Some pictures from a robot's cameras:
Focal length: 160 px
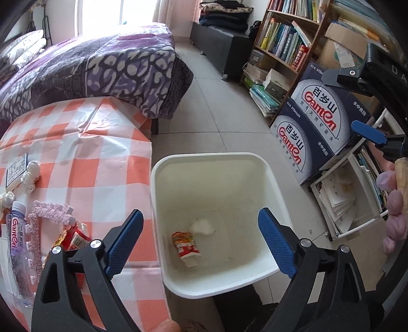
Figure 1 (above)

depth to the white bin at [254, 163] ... 31.0 cm.
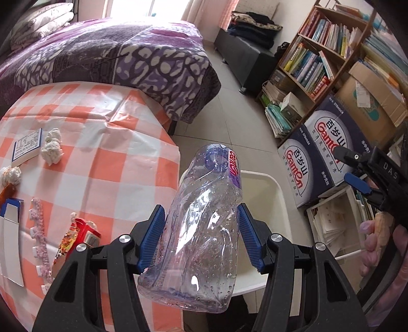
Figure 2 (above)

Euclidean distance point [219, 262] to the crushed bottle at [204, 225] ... 2.9 cm.
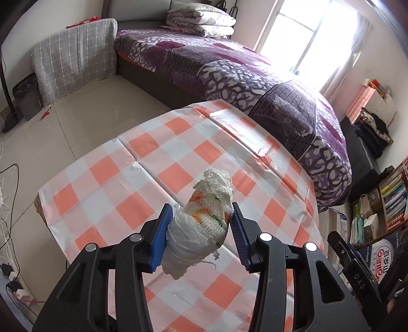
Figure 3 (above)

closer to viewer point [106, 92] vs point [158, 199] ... Point [158, 199].
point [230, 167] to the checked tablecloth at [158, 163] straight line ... 17.4 cm.
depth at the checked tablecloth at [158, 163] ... 34.1 cm.
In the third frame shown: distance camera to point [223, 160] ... 39.5 cm.
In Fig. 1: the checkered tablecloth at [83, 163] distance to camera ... 22.3 cm.
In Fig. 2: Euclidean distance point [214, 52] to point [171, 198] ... 222.6 cm.
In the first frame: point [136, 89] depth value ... 38.6 cm.
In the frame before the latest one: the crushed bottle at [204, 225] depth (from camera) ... 10.4 cm.
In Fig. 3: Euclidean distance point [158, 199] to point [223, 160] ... 18.8 cm.
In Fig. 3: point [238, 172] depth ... 38.7 cm.
